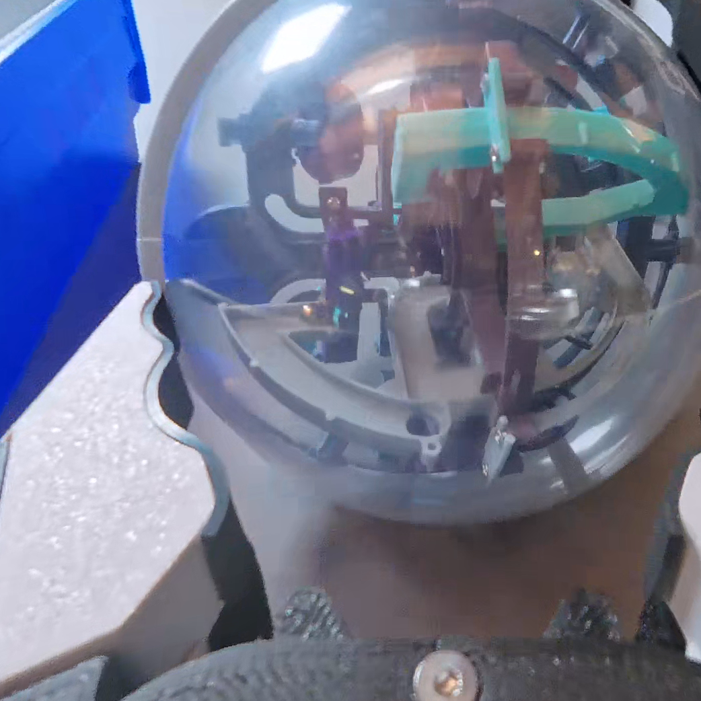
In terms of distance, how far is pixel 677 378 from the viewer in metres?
0.110

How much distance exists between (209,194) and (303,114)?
0.088 ft

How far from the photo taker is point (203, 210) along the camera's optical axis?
12.3 cm

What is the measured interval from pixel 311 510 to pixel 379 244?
0.114 meters

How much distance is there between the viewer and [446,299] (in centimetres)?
11.1

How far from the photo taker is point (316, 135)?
11.4 cm

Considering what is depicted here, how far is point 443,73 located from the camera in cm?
10.7

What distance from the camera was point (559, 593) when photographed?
17.5 centimetres

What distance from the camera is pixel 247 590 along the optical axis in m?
0.178

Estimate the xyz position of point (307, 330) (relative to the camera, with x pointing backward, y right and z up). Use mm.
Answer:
(-120, -8, 5)

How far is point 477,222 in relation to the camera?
0.350 feet

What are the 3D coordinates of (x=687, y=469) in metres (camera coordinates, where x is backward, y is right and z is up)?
(-0.071, 0.048, -0.017)

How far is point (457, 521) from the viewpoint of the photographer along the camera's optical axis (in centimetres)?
12.7

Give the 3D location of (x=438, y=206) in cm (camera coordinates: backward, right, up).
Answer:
(-10.8, 1.9, 3.0)
